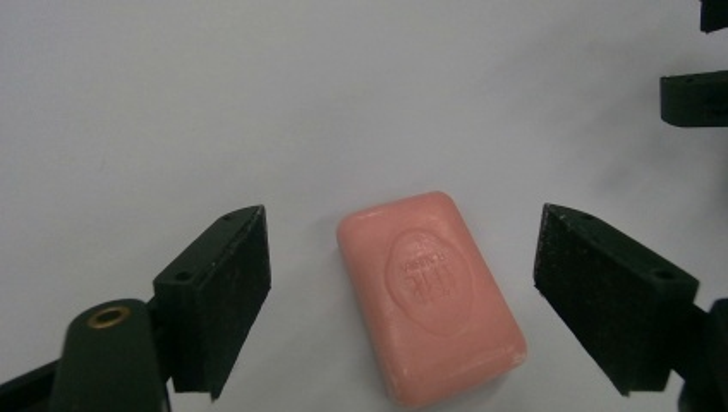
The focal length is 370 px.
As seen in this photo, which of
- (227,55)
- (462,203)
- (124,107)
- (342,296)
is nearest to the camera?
(342,296)

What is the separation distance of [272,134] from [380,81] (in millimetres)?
75

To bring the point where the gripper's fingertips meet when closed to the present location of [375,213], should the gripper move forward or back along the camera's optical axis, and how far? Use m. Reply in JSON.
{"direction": "forward", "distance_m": 0.042}

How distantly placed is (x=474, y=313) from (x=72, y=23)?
0.301m

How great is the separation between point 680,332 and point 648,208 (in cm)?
15.8

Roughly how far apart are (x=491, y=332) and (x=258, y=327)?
0.094 meters

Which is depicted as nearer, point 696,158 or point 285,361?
point 285,361

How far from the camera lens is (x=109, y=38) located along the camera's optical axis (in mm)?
237

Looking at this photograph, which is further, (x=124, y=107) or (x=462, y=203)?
(x=124, y=107)

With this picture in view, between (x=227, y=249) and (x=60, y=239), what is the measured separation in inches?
5.78

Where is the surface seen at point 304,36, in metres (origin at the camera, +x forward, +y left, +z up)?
(0.246, 0.039, 0.112)

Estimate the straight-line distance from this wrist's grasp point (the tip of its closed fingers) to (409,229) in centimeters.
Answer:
3.9

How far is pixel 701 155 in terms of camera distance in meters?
0.211

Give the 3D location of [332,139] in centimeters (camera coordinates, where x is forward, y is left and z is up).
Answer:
(20.5, 1.8, 3.7)

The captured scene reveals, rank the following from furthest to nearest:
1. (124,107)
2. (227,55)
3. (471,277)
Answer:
(227,55)
(124,107)
(471,277)

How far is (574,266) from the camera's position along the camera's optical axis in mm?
84

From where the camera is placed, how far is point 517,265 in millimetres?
175

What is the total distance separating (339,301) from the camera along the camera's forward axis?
16.3cm

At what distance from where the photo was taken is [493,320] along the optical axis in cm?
13.5

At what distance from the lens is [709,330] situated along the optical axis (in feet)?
0.199

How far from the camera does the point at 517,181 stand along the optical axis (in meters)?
0.198

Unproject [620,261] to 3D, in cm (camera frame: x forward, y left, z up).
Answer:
(7.2, -5.0, -1.1)

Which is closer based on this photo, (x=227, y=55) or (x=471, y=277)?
(x=471, y=277)

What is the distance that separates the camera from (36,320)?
155 mm

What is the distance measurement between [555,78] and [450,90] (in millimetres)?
71

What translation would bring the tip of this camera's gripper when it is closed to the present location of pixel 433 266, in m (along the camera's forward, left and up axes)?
(0.030, -0.017, -0.016)

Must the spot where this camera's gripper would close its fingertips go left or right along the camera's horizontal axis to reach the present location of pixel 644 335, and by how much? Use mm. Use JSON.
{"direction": "right", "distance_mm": 41}
